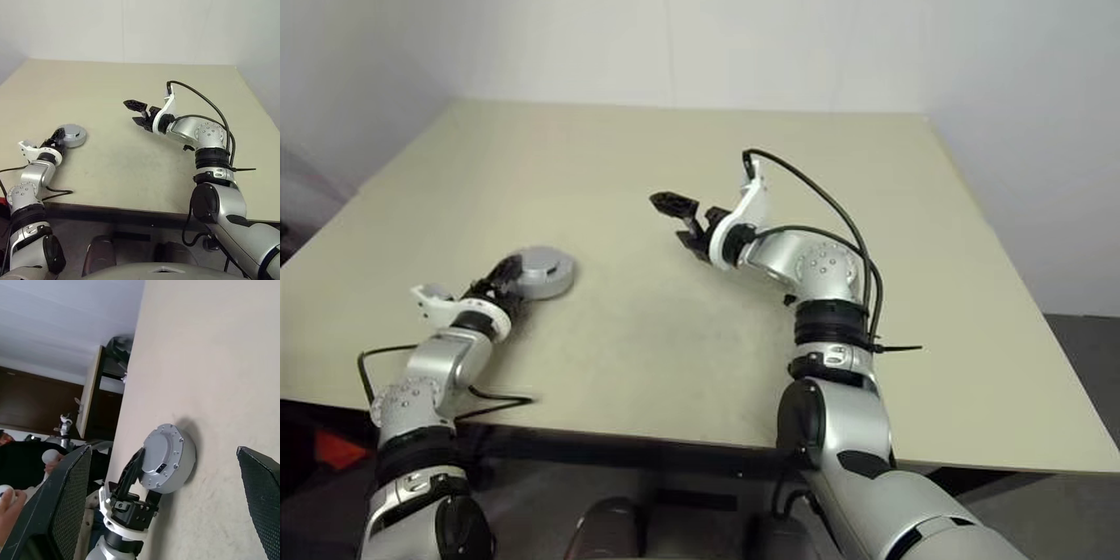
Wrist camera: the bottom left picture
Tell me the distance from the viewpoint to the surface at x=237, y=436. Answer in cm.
22.3 cm or so.
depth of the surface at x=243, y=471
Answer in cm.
Its depth is about 9.9 cm.
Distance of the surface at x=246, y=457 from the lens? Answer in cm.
Close to 9.6 cm.
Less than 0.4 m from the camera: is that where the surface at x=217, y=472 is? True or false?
True.
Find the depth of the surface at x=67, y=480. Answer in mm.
It's about 74 mm away.
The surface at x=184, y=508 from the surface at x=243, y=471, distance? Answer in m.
roughly 0.196 m
